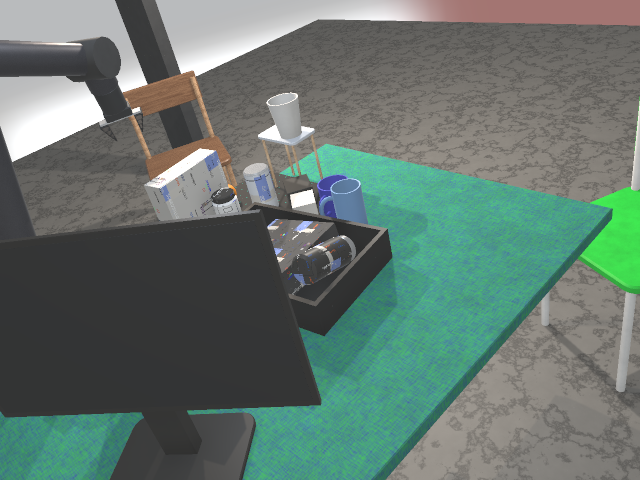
- camera depth of the jar at 323,259: 112 centimeters
- the surface at 566,412 vs the surface at 221,208 depth delta: 54 centimeters
- depth reading for the mug at 347,202: 130 centimeters
- the jar at 323,259–the cup at 286,114 distance: 48 centimeters
- measured depth of the can at 260,184: 145 centimeters
